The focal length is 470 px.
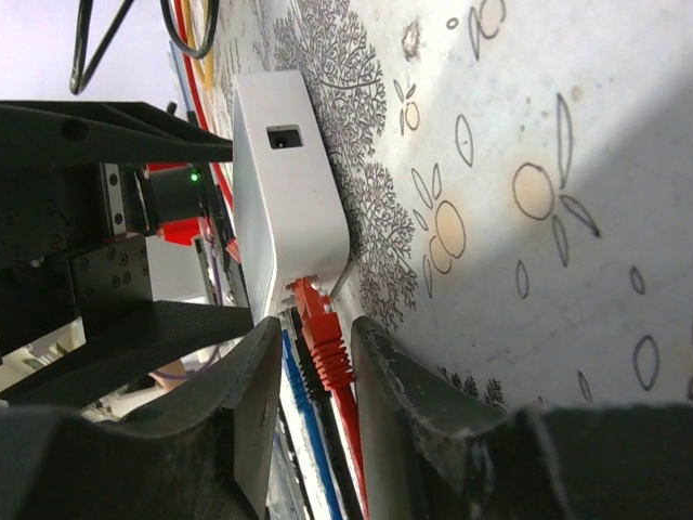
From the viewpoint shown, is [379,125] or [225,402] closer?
[225,402]

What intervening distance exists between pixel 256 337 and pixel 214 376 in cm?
2.5

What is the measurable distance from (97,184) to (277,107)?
0.12 metres

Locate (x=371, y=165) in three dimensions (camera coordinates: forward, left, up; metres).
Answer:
(0.120, -0.006, 0.024)

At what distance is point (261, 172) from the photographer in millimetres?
137

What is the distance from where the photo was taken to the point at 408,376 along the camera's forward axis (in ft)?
0.30

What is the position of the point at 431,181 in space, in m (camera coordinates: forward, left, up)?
(0.095, -0.017, 0.016)

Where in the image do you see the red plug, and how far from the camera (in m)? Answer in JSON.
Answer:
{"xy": [327, 347], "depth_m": 0.139}

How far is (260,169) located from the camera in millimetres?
138

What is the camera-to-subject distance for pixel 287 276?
14.0 cm

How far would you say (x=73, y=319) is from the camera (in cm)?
20.7

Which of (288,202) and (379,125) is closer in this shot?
(379,125)

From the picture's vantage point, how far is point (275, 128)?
0.475ft

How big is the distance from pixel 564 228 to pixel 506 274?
16 millimetres

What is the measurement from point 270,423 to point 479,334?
0.05 m

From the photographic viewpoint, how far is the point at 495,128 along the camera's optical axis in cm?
7.4

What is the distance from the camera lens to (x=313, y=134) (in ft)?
0.48

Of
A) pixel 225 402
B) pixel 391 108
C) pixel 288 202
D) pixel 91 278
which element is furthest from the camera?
pixel 91 278
